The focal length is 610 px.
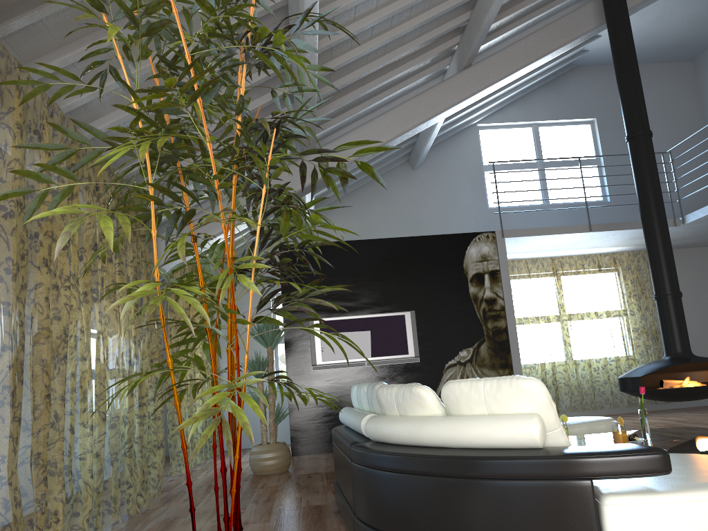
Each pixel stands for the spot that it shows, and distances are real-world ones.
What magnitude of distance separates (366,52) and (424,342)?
3701 mm

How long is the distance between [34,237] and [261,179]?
238 inches

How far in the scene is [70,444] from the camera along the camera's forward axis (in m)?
8.53

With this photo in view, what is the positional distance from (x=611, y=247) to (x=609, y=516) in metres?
8.08

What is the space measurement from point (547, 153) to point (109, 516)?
8294 millimetres

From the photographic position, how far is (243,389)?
6.28ft

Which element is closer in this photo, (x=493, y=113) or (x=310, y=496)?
(x=310, y=496)

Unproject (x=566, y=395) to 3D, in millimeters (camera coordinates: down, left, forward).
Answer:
(2967, -4867, 14035)

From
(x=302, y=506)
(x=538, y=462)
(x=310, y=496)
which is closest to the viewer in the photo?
(x=538, y=462)

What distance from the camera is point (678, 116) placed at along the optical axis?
1044 cm

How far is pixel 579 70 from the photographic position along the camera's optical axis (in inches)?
412

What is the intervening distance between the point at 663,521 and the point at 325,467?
4.50 m

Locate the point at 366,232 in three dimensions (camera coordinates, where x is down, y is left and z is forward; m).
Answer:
(-0.52, -0.20, 9.66)

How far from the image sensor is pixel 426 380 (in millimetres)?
7620

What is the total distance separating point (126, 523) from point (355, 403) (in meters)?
1.75

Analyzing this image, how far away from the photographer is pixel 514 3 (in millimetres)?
6564

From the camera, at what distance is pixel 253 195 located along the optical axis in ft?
7.16

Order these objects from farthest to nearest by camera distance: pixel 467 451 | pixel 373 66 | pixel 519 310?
1. pixel 519 310
2. pixel 373 66
3. pixel 467 451

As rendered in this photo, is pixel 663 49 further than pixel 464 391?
Yes

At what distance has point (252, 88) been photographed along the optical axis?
5101mm

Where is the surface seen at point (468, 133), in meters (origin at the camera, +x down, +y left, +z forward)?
(-2.18, -1.89, 10.11)

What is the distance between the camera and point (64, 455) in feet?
19.5

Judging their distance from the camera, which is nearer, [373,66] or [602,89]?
[373,66]
